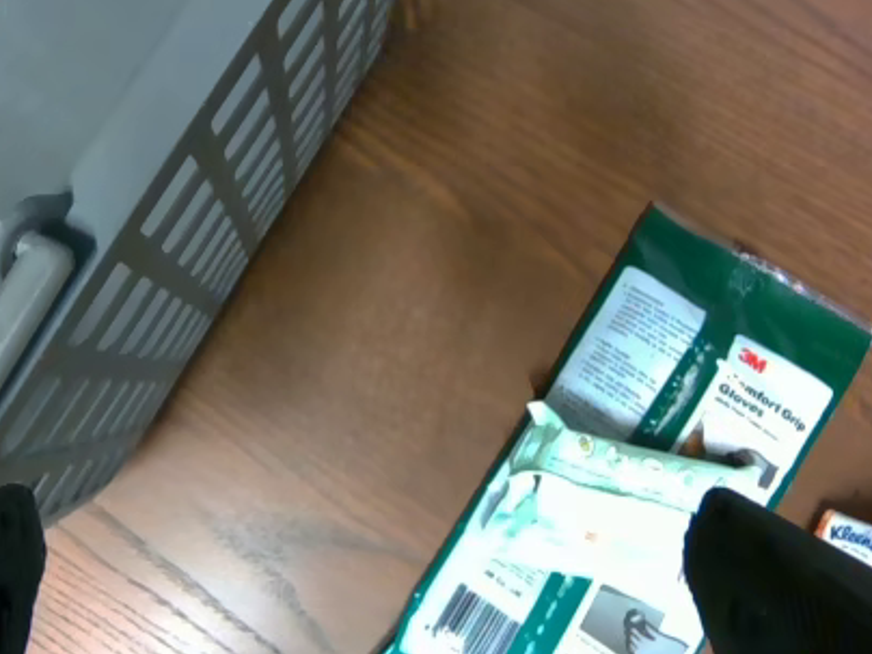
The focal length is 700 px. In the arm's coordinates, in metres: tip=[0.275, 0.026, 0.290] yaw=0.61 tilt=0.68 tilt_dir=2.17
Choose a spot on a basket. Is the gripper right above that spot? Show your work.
Basket: pixel (9, 85)
Where the gripper would land: (352, 458)
Offset right in the picture ≈ -0.200 m
Offset up in the picture ≈ 0.208 m
Picture right, in the arm's axes = (cos(yaw), sin(yaw)) = (cos(0.61), sin(0.61)) = (0.820, 0.573)
Picture up, in the arm's axes = (-sin(yaw), cos(yaw)) = (-0.573, 0.820)
Move = offset right · picture right + offset up · picture up = -0.200 · (0.820, 0.573) + 0.208 · (-0.573, 0.820) = (-0.283, 0.056) m
Target = tip + move = (0.275, 0.026) + (-0.283, 0.056) = (-0.008, 0.082) m
Length of the move = √((-0.283)² + 0.056²) = 0.288 m
Lined up (within 0.02 m)? 0.288 ≥ 0.02, so no
